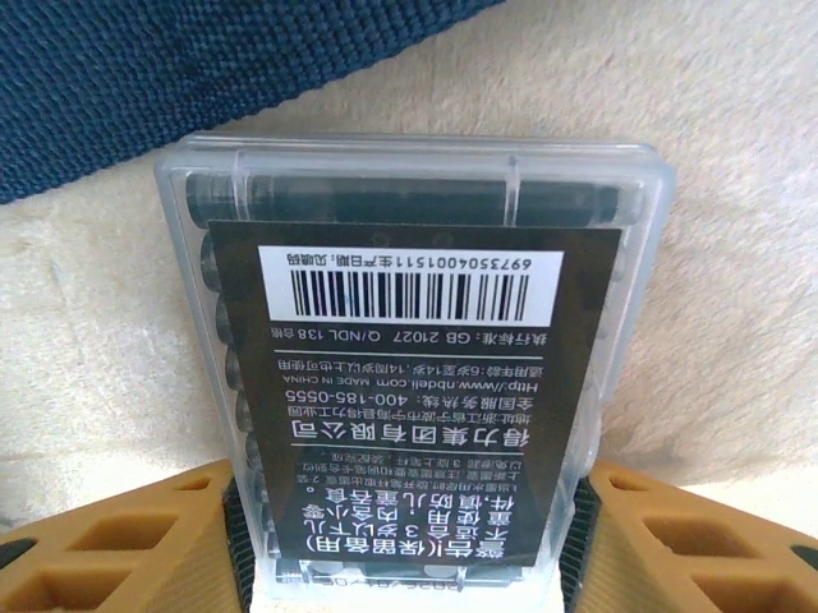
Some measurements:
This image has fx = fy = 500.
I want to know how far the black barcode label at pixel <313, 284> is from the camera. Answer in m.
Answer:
Maybe 0.058 meters.
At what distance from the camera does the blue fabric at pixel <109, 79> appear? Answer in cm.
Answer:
Estimated at 5.6 centimeters.
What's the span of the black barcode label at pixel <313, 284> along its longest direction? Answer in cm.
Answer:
About 3.4 centimeters, I think.
